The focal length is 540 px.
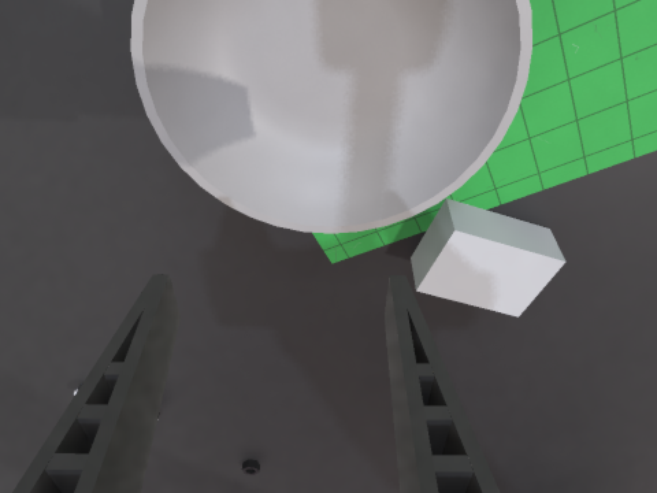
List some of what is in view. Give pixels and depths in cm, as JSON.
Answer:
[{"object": "block", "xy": [485, 259], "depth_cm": 19.6}, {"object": "bowl", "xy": [331, 100], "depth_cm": 17.2}, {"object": "nut", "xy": [251, 467], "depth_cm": 32.9}]

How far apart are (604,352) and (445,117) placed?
16.2 centimetres

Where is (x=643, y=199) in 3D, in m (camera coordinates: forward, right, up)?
(0.202, 0.118, 0.018)

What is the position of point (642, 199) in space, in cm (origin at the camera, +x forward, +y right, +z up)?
(20.2, 11.7, 1.8)

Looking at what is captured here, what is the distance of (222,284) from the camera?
233 millimetres

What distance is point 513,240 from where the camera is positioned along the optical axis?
19.6 cm

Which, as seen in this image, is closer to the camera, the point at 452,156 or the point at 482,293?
the point at 452,156

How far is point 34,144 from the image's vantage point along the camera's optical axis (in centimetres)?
18.8

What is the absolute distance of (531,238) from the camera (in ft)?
0.658

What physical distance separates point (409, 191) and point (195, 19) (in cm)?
8.3

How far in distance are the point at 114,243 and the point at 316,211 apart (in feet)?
0.299

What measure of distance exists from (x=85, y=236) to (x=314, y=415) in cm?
15.7

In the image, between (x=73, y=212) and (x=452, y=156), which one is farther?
(x=73, y=212)

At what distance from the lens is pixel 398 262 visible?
0.224m

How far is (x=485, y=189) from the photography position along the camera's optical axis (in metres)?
0.199

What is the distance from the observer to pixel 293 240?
0.216 m

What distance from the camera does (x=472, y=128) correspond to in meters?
0.164
